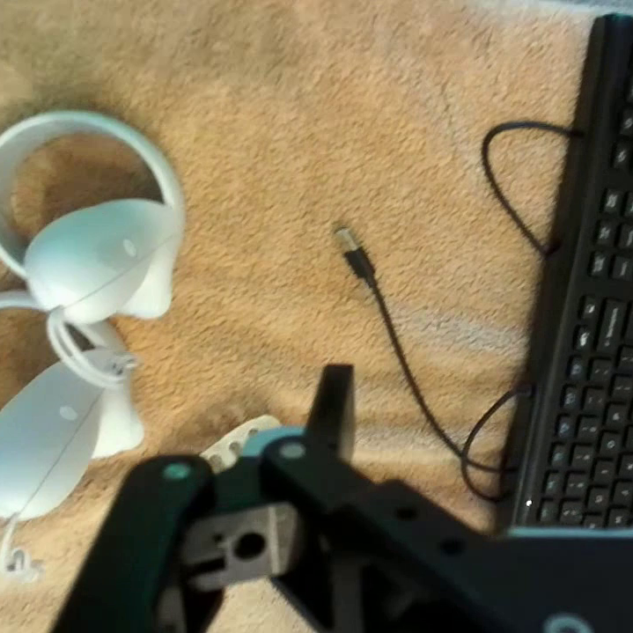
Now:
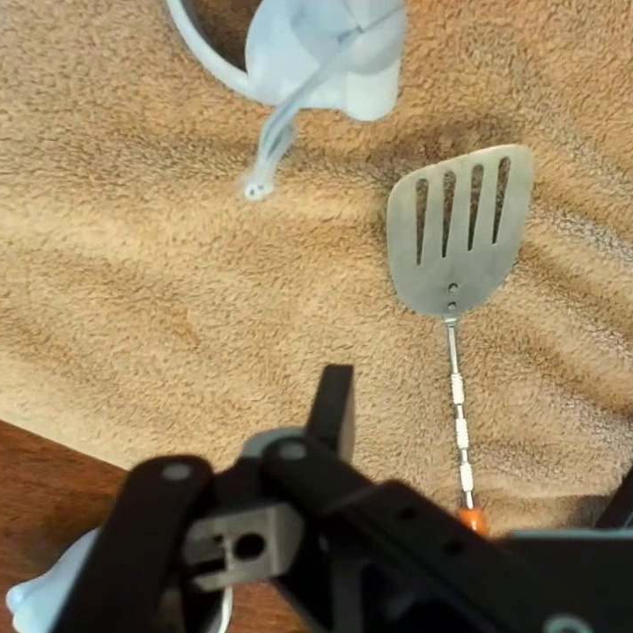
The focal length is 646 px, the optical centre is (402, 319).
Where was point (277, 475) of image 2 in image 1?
on the gripper
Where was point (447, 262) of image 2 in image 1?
hidden
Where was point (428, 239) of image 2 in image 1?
hidden
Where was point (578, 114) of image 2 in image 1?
[312, 356]
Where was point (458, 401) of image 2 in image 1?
hidden
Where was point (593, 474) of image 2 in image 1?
hidden
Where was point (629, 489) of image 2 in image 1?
hidden
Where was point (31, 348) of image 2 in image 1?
out of view
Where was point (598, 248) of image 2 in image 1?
[376, 442]
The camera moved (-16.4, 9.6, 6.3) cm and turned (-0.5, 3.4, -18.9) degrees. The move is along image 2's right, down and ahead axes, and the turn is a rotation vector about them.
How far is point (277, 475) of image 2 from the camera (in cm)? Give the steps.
In image 1: it moves with the camera, so can't triangulate
Depth ≈ 10.9 cm
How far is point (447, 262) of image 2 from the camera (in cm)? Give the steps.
In image 1: hidden, so can't triangulate
Depth ≈ 31.8 cm
